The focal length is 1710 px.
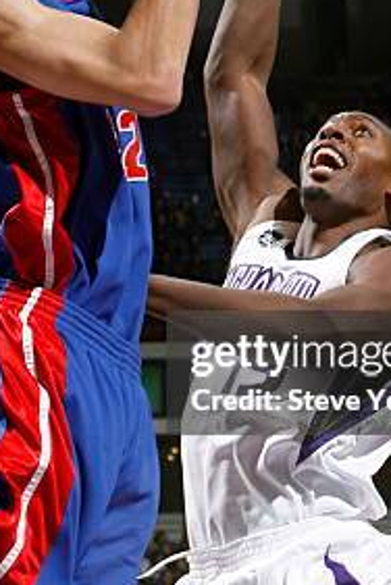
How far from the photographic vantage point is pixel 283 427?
3.54 m

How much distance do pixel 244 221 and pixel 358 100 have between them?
530 inches

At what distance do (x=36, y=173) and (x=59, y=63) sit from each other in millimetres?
197

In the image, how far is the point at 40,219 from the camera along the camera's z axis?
2499 mm

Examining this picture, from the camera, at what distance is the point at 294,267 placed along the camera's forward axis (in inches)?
146

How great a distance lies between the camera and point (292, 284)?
365 cm

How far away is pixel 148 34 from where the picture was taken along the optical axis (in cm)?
242

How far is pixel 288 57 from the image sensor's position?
1934 centimetres

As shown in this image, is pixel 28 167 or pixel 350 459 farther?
pixel 350 459

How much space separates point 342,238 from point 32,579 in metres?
1.68

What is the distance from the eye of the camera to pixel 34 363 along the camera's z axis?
2.40 m

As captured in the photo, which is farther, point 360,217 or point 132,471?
point 360,217

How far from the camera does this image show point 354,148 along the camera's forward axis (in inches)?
151

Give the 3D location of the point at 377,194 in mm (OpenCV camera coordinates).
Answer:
(411, -220, 3846)

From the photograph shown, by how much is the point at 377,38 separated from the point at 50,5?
17.2 metres

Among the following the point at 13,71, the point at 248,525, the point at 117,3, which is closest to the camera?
the point at 13,71

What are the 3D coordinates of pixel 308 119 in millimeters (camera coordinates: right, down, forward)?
(1077, -1639, 16173)

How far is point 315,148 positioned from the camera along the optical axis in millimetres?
3856

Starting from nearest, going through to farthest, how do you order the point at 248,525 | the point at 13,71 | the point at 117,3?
the point at 13,71 → the point at 248,525 → the point at 117,3

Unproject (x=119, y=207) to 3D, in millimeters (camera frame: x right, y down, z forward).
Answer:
(-114, -128, 2579)

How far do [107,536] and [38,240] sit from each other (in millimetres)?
433

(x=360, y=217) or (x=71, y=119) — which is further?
(x=360, y=217)

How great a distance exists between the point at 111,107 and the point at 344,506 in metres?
1.30
